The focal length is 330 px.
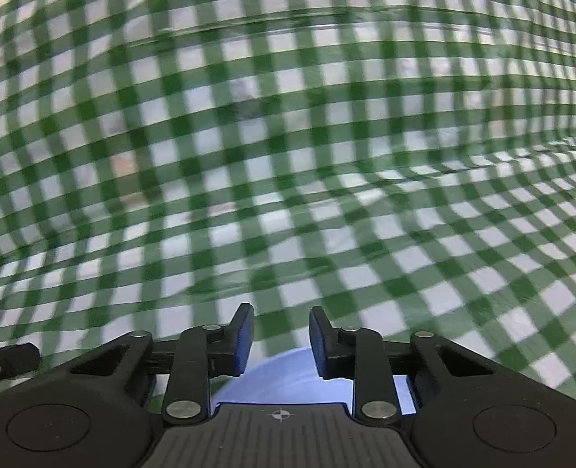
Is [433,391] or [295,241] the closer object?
[433,391]

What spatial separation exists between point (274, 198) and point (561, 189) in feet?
1.52

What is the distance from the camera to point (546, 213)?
360mm

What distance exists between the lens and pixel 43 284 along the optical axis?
346 mm

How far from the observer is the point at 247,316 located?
0.401 ft

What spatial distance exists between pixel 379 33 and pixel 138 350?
0.48 m

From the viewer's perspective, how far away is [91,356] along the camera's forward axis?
0.07 meters

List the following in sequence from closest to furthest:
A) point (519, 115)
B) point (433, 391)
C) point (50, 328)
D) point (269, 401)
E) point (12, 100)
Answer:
point (433, 391), point (269, 401), point (50, 328), point (12, 100), point (519, 115)

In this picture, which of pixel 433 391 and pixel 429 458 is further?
pixel 433 391

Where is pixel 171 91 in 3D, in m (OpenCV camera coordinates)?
(-0.149, -0.184, 0.382)

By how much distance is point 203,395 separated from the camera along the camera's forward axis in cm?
6.2

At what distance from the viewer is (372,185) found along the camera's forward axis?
1.405 feet

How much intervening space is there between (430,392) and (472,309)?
9.39 inches

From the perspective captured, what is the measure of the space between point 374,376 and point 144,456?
52 millimetres

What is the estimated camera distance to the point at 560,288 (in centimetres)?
24.8

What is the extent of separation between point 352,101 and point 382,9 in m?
0.15

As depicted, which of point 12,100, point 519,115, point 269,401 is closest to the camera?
point 269,401

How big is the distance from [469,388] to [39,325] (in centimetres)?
40.9

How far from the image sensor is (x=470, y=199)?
1.314ft

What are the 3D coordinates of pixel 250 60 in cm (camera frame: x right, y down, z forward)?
(-4.9, -22.7, 39.0)

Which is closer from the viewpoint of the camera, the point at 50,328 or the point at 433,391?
the point at 433,391

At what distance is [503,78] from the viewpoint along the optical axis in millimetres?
444

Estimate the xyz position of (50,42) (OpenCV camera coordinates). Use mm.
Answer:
(-326, -265, 311)
